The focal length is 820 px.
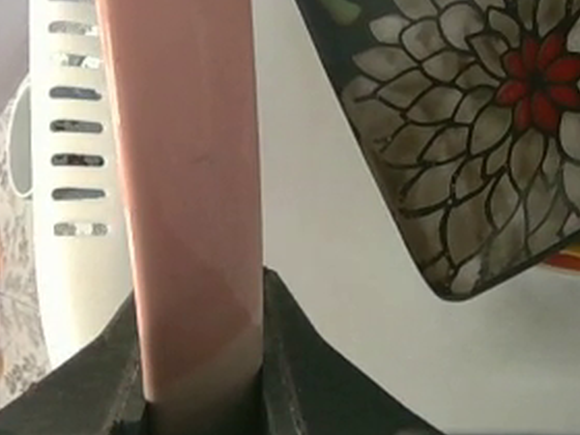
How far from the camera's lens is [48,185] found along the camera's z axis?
264mm

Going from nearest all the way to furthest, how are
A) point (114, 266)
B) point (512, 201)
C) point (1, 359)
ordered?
point (512, 201) → point (114, 266) → point (1, 359)

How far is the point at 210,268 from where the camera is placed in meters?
0.09

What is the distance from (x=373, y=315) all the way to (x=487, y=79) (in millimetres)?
137

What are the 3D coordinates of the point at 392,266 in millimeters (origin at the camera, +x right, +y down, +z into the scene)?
(42, 20, 348)

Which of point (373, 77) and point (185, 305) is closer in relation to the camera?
point (185, 305)

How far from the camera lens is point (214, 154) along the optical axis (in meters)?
0.08

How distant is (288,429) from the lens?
7.9 cm

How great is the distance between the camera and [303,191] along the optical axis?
1.299 ft

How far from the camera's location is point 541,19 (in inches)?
9.27

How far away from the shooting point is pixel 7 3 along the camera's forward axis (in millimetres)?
627

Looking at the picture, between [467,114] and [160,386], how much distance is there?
0.18 m

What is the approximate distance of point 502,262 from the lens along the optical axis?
228mm

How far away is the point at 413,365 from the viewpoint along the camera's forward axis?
0.34 metres

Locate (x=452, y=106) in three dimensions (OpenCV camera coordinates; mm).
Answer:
(50, -35, 258)

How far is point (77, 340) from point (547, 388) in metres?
0.16

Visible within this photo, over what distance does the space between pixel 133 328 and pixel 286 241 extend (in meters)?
0.30

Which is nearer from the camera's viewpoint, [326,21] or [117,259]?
[117,259]

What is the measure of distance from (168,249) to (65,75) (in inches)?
7.91

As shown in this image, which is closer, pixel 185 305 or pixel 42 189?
pixel 185 305

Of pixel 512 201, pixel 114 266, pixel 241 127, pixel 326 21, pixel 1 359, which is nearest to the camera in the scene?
pixel 241 127

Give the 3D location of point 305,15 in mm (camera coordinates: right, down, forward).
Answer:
(5, -74, 298)
